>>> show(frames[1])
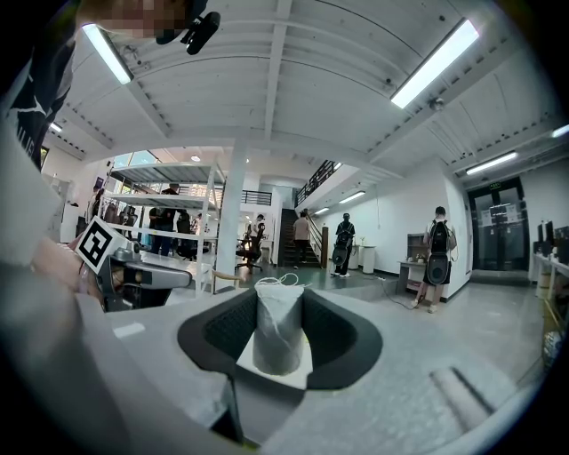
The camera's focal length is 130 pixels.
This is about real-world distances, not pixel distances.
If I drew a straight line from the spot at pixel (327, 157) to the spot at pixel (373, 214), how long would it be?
Estimated: 2.46 m.

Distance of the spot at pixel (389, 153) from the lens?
Looks like 2.16 m.

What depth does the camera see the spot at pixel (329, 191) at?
Close to 4.07 m.

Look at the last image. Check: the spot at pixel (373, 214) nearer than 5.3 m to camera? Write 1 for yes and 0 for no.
1

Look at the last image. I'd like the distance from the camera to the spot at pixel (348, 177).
Close to 3.01 m.

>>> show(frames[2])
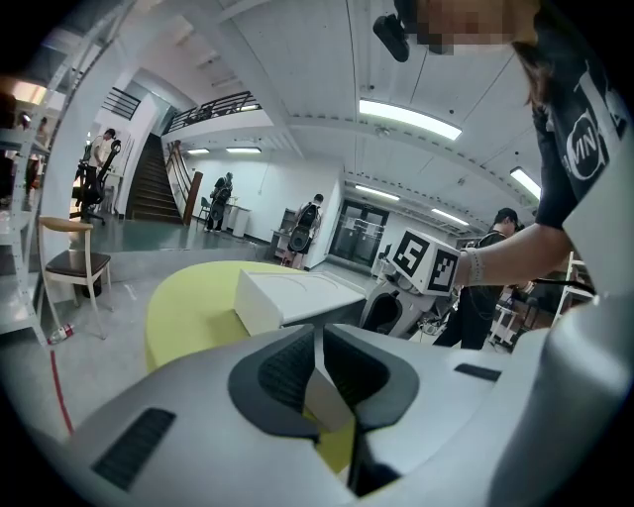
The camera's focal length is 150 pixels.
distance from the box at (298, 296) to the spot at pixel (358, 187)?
It's about 4.25 m.

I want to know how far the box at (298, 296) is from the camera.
It's 0.25 m away.

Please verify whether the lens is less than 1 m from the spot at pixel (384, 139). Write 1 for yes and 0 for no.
0

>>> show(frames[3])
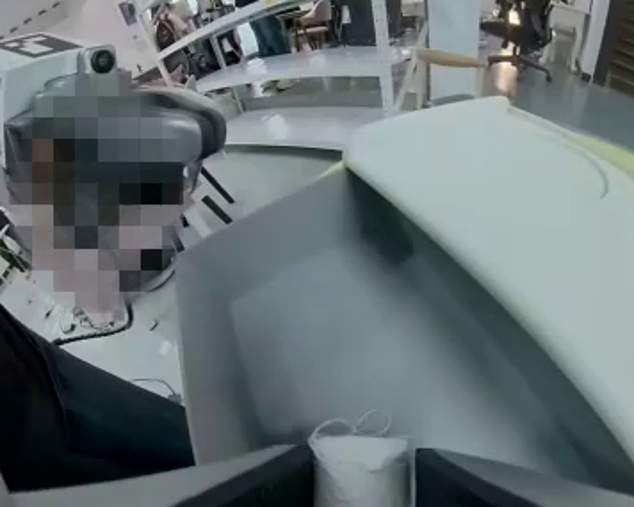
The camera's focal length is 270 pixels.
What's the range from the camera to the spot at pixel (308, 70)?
1.44 m or so.

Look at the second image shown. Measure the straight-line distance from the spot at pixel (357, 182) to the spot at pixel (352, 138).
Estimated: 1.66 m.

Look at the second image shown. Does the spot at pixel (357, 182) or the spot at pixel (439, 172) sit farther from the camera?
I think the spot at pixel (357, 182).

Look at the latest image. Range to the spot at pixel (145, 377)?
It's roughly 1.17 m from the lens.

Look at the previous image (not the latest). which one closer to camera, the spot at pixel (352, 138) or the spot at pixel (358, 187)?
That's the spot at pixel (352, 138).

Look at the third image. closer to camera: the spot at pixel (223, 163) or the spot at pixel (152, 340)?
That's the spot at pixel (152, 340).

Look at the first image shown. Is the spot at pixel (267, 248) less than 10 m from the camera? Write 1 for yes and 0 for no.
1

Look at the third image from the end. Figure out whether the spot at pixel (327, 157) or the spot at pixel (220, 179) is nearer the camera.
The spot at pixel (220, 179) is closest.

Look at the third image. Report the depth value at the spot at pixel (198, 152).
Estimated at 0.15 m.

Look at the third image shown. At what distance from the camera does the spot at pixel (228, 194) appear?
1.93 m, roughly.

